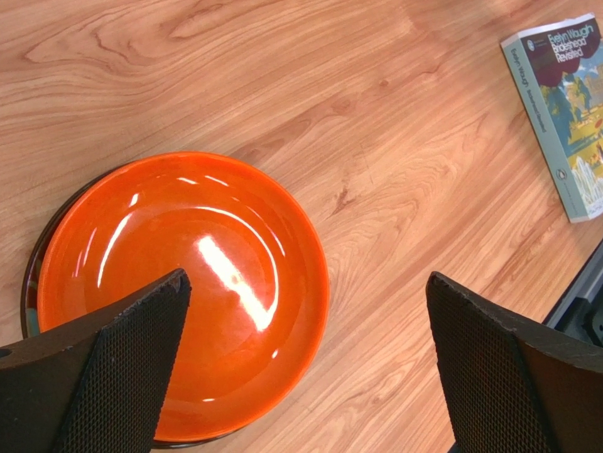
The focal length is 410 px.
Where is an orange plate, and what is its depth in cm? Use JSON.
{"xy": [186, 211], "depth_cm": 23.6}
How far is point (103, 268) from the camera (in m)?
0.21
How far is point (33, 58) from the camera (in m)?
0.23
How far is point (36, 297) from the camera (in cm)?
18.7
